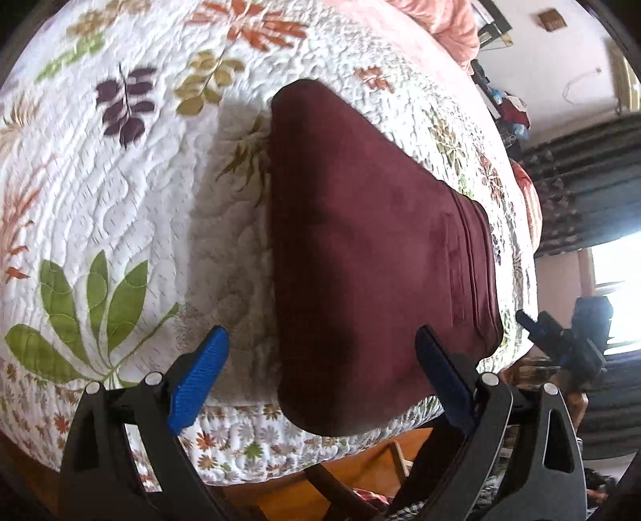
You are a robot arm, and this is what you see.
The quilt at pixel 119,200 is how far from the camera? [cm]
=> 11.7cm
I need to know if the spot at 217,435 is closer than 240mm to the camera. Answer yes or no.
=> yes
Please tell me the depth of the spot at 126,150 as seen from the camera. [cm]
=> 11.8cm
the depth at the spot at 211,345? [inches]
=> 3.7in
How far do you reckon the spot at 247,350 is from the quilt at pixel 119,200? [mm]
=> 135mm
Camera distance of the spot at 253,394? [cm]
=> 14.5cm
